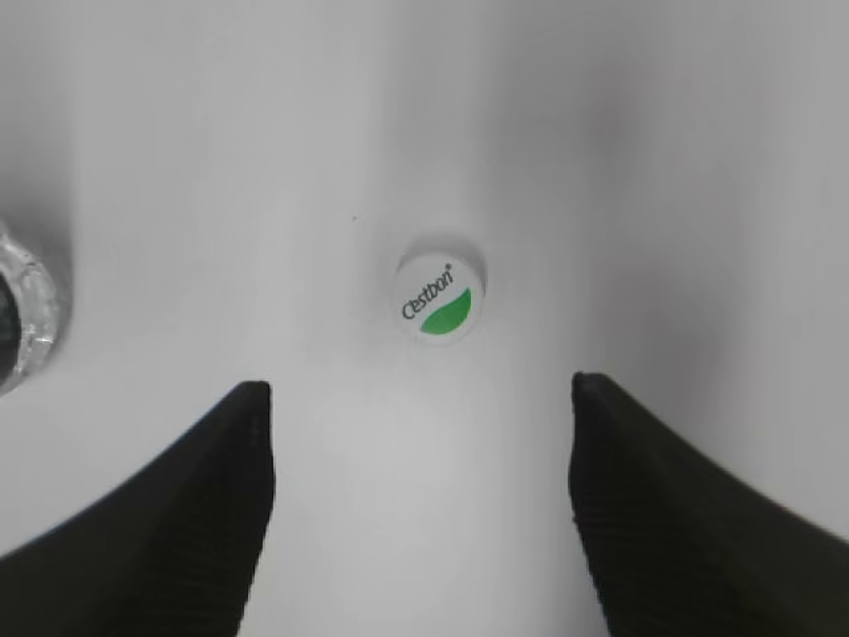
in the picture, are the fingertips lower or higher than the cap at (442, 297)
In the picture, the fingertips appear lower than the cap at (442, 297).
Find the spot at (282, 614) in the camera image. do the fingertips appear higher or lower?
The fingertips are higher in the camera image.
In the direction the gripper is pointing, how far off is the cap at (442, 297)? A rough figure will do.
The cap at (442, 297) is 9cm ahead.
